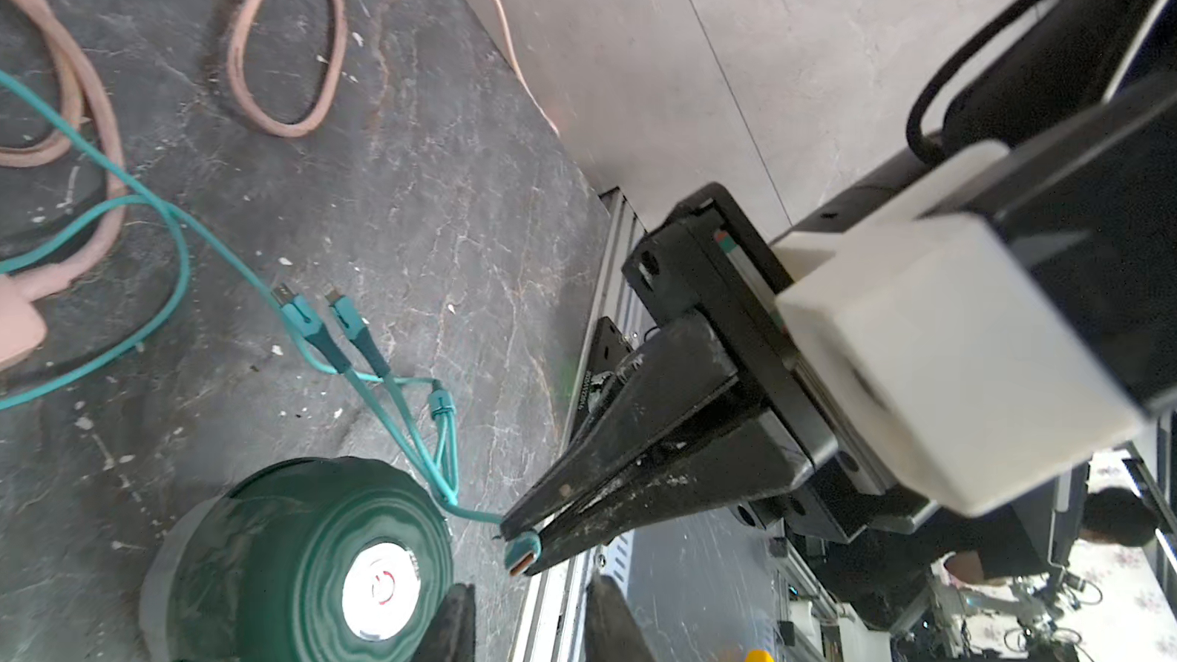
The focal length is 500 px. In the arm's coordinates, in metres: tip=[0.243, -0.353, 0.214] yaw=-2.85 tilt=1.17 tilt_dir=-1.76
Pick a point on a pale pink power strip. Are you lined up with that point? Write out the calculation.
Pale pink power strip: pixel (10, 321)
Spot straight below the gripper: (320, 614)
Offset right in the image: about -0.091 m
Offset up in the image: about 0.085 m
Image right, in the arm's axes = (cos(yaw), sin(yaw)) = (cos(-2.85), sin(-2.85)) = (-0.958, -0.287)
Image up, in the arm's axes = (-sin(yaw), cos(yaw)) = (0.287, -0.958)
Move = offset right * image right + offset up * image up = -0.091 * (-0.958, -0.287) + 0.085 * (0.287, -0.958) = (0.112, -0.055) m
Goal = tip + move = (0.243, -0.353) + (0.112, -0.055) = (0.355, -0.408) m
Length of the move = sqrt(0.112^2 + (-0.055)^2) = 0.125 m
Lined up (within 0.02 m)? 0.125 >= 0.02, so no
